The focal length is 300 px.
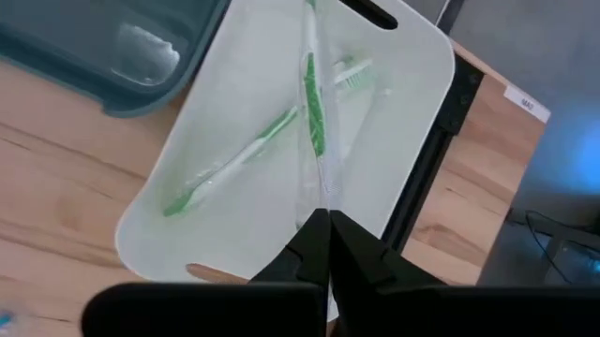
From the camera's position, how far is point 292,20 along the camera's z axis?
0.235 m

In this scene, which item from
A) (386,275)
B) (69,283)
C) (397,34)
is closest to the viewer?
(386,275)

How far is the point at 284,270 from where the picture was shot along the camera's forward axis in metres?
0.063

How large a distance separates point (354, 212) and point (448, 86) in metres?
0.100

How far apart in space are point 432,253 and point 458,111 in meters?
0.140

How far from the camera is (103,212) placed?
21.7cm

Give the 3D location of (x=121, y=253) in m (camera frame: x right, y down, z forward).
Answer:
(-0.087, 0.041, 0.148)

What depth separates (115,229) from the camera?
8.67 inches

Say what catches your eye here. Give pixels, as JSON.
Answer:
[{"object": "wrapped green toothbrush", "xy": [322, 202]}]

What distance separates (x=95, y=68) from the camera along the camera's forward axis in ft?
0.663

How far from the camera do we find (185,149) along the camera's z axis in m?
0.227

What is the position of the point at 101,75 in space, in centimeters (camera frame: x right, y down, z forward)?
(-13.4, -6.4, 20.3)

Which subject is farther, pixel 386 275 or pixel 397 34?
pixel 397 34

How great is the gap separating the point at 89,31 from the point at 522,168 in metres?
0.409

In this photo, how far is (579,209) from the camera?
1512mm

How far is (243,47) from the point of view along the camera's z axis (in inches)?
9.03

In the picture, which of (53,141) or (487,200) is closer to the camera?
(53,141)

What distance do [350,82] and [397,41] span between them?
0.057 m
